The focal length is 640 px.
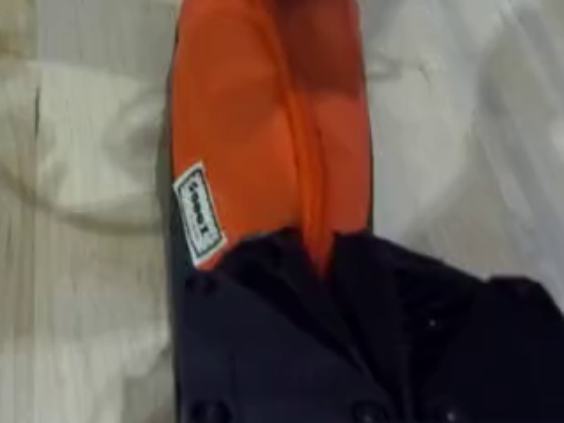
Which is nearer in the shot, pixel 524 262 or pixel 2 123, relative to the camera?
pixel 2 123

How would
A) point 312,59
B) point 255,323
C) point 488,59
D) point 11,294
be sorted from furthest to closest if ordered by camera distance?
point 488,59 → point 11,294 → point 312,59 → point 255,323

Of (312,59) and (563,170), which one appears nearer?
(312,59)

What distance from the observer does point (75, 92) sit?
0.313 m

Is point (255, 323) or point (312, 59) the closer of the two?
point (255, 323)

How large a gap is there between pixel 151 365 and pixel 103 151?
0.106 metres

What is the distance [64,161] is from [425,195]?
0.577 ft

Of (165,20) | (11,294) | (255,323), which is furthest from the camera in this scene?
(165,20)

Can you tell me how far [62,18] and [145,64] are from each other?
5.5 cm

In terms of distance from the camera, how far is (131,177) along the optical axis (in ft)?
0.974

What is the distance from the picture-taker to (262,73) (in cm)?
21.3

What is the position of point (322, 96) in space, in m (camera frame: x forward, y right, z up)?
(0.212, 0.012, 0.037)

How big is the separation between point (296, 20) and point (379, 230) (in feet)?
0.405

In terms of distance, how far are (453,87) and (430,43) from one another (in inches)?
1.29

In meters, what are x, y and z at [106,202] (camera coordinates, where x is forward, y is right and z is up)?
(0.288, -0.080, 0.004)

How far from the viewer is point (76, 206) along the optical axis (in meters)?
0.283

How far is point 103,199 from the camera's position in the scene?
288mm

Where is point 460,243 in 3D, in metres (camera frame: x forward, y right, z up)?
(0.322, 0.082, -0.015)

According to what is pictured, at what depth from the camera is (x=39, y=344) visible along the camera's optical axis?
25.0 cm

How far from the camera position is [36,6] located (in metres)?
0.335

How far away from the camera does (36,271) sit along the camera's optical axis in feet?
0.865

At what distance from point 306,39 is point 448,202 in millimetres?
142

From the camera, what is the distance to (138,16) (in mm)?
348
